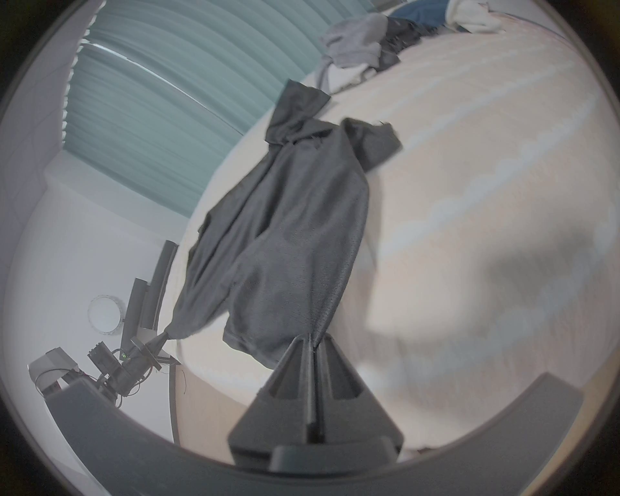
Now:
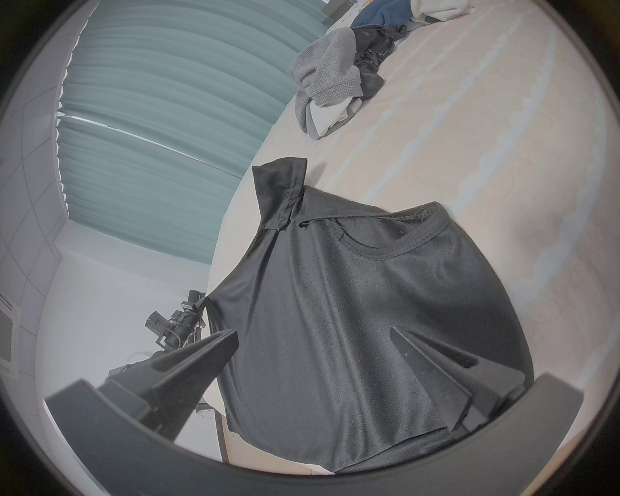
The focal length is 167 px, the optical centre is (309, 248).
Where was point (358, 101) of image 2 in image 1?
[373, 70]
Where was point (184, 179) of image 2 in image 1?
[186, 125]
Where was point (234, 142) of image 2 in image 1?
[246, 99]
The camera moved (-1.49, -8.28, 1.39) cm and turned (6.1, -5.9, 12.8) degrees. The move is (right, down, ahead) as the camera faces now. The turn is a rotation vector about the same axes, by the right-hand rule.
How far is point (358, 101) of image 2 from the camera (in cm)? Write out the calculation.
Same point in image 1: (373, 70)
Lens distortion: too large to triangulate
Depth by eye ~ 21.2 cm
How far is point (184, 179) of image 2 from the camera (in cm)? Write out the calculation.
Same point in image 1: (186, 125)
Lens distortion: too large to triangulate
Depth by eye ~ 136.0 cm
